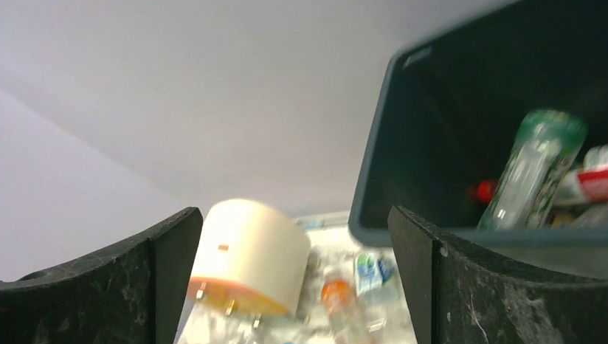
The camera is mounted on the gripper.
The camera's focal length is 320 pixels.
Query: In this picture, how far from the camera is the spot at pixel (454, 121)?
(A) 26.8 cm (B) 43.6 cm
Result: (B)
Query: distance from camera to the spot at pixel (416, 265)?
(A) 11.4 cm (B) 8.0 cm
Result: (A)
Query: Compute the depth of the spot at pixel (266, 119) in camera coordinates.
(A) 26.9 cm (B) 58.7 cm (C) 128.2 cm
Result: (B)
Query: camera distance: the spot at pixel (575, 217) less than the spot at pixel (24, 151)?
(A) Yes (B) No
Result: (A)
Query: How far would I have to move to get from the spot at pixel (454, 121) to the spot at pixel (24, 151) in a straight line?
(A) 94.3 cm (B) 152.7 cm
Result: (A)
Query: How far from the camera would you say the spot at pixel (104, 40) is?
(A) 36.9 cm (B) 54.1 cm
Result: (B)
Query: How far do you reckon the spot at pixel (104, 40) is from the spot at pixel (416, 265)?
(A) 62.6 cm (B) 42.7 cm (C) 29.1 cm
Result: (A)
